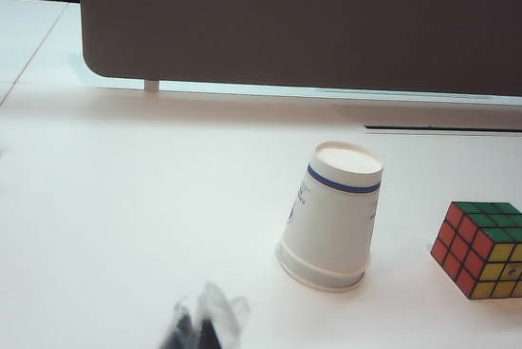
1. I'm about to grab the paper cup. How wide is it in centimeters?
6.2 cm
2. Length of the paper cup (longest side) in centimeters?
11.4 cm
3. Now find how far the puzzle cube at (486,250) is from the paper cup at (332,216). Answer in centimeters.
12.4 cm
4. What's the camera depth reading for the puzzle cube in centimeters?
32.8 cm
